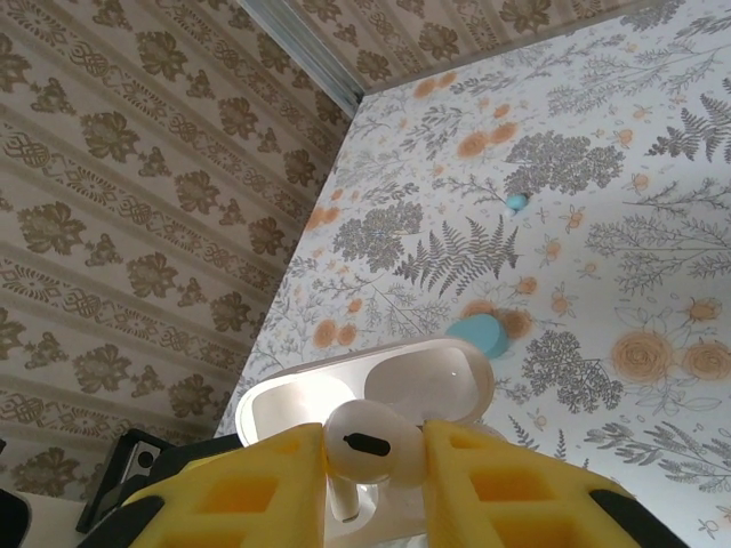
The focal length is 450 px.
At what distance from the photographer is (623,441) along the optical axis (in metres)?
0.32

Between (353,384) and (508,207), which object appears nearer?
(353,384)

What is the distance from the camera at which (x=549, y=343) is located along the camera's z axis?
389mm

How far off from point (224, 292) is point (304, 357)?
0.21 meters

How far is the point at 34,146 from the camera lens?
0.53 m

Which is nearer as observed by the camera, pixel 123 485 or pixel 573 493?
pixel 573 493

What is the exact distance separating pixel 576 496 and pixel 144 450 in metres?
0.15

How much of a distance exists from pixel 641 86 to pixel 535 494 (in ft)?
1.66

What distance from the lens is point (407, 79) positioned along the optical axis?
0.74 m

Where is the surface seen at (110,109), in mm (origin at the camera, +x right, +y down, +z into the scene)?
(-343, -219, 586)

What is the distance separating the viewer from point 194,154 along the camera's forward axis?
67.0 centimetres

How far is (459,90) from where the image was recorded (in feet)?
2.07

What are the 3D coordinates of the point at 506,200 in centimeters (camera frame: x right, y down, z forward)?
(14.8, -7.9, 47.7)

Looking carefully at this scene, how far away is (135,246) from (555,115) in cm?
56.7

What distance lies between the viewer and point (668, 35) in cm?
45.2

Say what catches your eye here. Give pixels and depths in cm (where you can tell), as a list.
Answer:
- floral tabletop [640,285]: 36.2 cm
- teal case [478,335]
- white earbud [368,443]: 8.1 cm
- small teal bud [516,202]: 46.7 cm

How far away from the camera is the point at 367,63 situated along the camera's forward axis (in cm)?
78.8

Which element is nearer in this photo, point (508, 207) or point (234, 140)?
point (508, 207)
